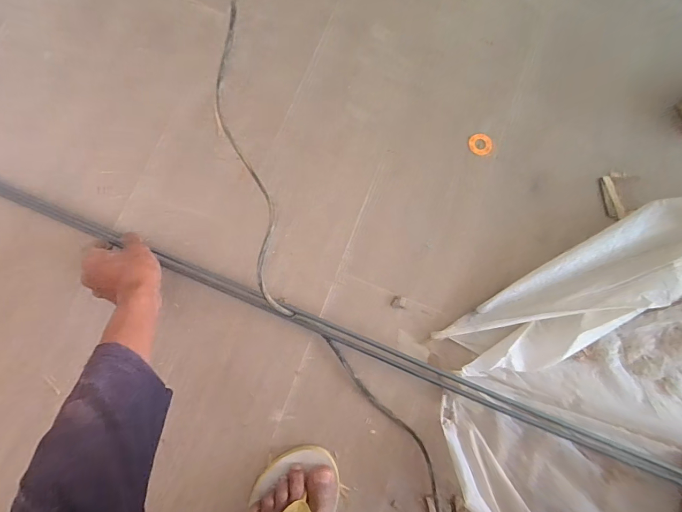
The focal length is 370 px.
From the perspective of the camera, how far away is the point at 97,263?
0.401 m

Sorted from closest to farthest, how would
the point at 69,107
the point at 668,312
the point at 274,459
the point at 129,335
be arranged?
the point at 129,335, the point at 274,459, the point at 668,312, the point at 69,107

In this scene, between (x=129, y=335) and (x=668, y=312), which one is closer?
(x=129, y=335)

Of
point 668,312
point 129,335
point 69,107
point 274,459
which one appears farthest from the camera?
point 69,107

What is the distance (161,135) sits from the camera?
1.741 feet

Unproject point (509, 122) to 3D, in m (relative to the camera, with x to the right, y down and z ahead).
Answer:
(0.239, -0.190, 0.524)

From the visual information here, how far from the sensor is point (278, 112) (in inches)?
20.97

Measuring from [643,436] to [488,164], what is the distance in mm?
386

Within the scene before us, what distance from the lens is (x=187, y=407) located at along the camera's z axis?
1.501 ft

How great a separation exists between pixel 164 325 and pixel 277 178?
0.801 ft

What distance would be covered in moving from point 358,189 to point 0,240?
0.486 metres

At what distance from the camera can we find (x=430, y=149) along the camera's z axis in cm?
52.1

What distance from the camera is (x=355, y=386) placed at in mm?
458

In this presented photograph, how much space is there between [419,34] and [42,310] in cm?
65.3

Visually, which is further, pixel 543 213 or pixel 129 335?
pixel 543 213

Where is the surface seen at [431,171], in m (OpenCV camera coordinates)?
(0.126, -0.117, 0.513)

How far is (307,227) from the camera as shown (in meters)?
0.503

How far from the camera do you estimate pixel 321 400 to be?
0.456 meters

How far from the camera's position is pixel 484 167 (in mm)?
516

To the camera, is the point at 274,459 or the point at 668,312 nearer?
the point at 274,459

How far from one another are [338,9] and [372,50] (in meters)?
0.084

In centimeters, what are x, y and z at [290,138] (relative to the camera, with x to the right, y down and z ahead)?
(-7.1, -16.6, 52.5)

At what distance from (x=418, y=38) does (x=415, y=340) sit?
44.8 centimetres
